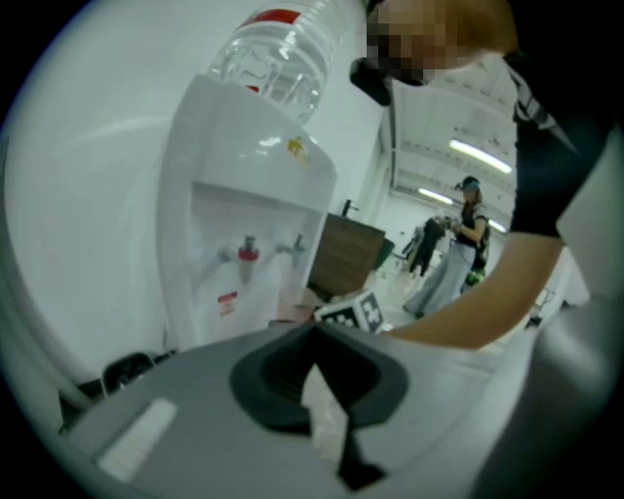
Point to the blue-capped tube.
I can't spot any blue-capped tube.
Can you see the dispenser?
yes
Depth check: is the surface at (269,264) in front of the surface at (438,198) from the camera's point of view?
yes
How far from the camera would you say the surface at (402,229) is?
519.9 centimetres
